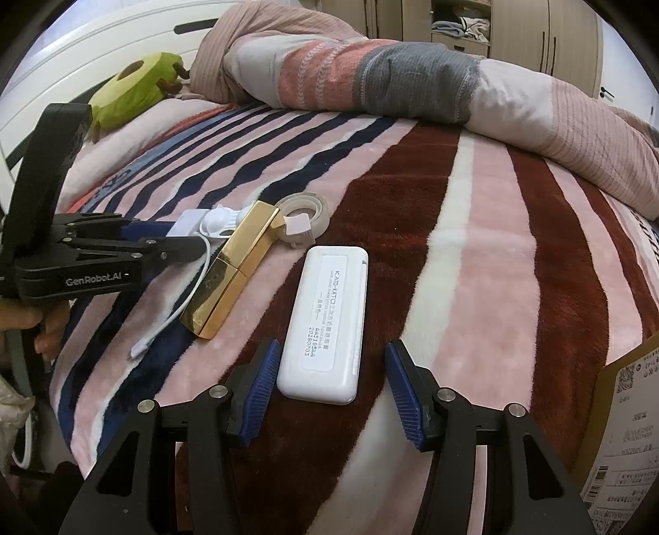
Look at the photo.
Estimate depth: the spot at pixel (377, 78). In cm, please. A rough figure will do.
30

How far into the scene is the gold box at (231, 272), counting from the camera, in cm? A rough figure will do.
14

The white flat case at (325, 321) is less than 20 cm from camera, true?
Yes

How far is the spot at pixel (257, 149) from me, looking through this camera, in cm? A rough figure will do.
29

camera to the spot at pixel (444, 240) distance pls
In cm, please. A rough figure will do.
15

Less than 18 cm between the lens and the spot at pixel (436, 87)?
No

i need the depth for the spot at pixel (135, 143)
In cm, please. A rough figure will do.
35

